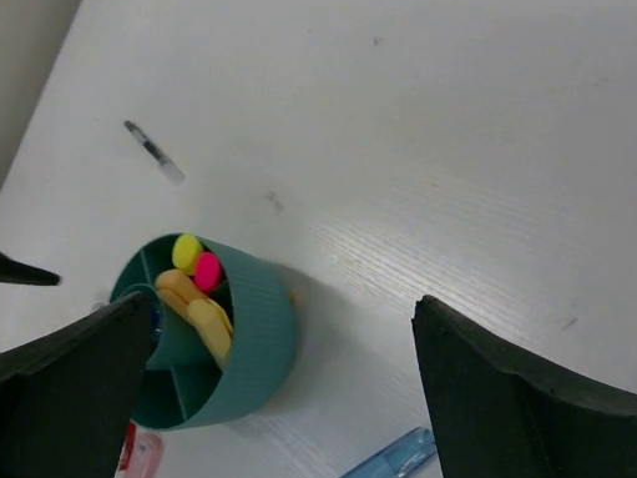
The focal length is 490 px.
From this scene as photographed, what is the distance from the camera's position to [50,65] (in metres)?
0.801

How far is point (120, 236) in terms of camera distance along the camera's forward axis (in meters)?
0.573

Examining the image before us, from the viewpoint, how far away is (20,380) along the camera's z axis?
0.081 m

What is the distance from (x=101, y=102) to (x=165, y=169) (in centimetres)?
19.4

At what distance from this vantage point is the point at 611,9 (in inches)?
13.21

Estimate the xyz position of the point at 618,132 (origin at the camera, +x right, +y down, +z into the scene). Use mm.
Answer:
(191, -68, 317)

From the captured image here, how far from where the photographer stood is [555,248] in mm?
322

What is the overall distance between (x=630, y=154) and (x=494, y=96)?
100 mm

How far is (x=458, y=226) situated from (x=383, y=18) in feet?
0.677

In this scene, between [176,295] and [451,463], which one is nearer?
[451,463]

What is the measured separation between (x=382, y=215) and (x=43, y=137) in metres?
0.597

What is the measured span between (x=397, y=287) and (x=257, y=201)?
0.168 m

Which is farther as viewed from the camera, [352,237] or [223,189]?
[223,189]

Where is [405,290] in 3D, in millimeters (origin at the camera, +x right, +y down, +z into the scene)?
(65, 38, 370)

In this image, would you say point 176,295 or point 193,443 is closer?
point 176,295

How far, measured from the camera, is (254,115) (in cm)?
49.6

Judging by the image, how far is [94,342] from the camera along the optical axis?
10.8cm

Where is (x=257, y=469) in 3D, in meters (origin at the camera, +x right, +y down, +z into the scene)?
(-0.051, 0.193, 0.404)

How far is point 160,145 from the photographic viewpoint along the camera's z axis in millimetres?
569

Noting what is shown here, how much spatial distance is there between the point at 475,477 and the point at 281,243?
0.352 metres

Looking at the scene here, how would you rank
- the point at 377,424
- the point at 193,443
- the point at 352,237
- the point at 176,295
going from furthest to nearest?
the point at 193,443 → the point at 352,237 → the point at 377,424 → the point at 176,295

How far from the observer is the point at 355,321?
0.386m

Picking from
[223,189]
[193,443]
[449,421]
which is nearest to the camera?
[449,421]
